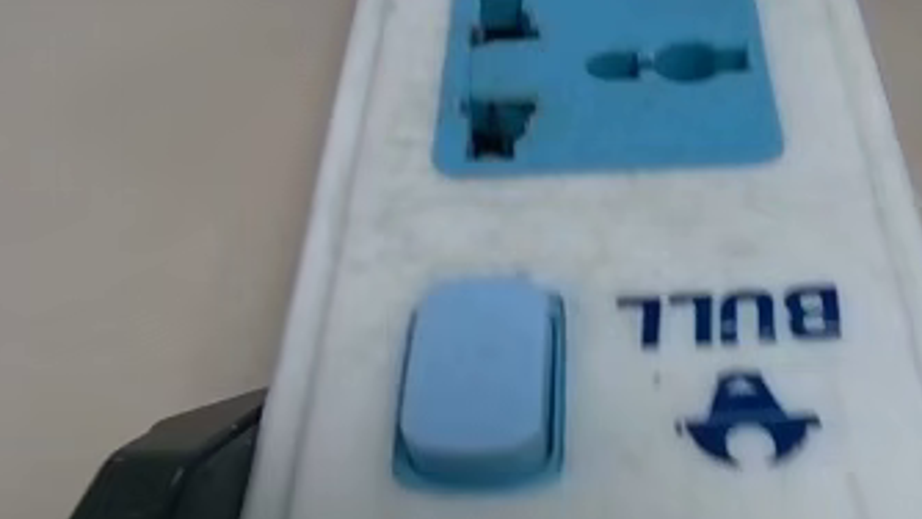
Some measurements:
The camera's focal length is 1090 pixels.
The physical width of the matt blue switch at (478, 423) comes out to 1.2 centimeters.
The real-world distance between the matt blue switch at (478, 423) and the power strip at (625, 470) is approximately 1.1 centimeters.
